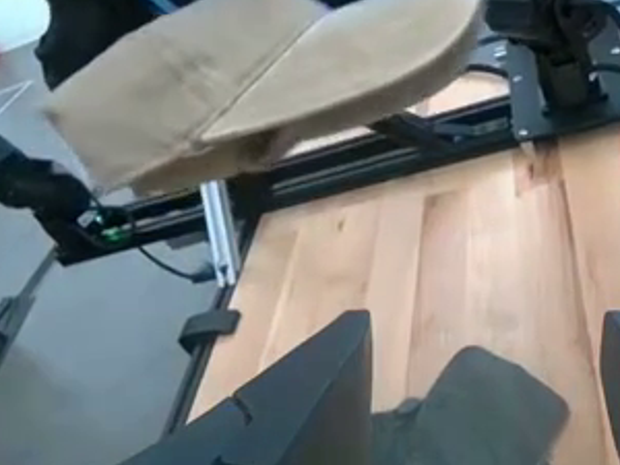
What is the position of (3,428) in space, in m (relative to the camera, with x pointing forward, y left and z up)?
(2.210, 0.905, -0.592)

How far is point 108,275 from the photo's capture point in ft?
8.771

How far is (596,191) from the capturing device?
55.2cm

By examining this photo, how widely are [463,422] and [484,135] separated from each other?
347 millimetres

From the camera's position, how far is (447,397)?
41.8 cm

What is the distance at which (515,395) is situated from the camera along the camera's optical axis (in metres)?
0.407

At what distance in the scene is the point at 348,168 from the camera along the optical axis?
2.423ft

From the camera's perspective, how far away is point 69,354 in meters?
2.368

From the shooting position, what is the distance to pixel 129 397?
2.032m

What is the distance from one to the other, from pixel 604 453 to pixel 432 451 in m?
0.105

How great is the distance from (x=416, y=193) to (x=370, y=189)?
6.1 centimetres

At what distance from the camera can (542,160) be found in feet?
2.024

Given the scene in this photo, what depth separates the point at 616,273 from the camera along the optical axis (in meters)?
0.478

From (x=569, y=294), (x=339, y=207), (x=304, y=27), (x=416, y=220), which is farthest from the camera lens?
(x=339, y=207)

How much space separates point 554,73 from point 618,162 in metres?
0.106

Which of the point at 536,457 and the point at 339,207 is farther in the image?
the point at 339,207

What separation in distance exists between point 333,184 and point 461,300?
249 mm

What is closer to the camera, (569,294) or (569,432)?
(569,432)

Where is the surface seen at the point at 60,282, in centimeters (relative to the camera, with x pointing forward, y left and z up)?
(280.2, 94.1, -19.1)

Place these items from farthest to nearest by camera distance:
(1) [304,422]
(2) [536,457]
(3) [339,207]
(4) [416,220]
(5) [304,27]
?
(3) [339,207], (4) [416,220], (2) [536,457], (5) [304,27], (1) [304,422]

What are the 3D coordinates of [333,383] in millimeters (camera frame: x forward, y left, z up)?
(77, -3, -17)

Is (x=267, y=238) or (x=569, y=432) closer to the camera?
(x=569, y=432)

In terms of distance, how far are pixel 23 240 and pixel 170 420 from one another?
2.885 meters
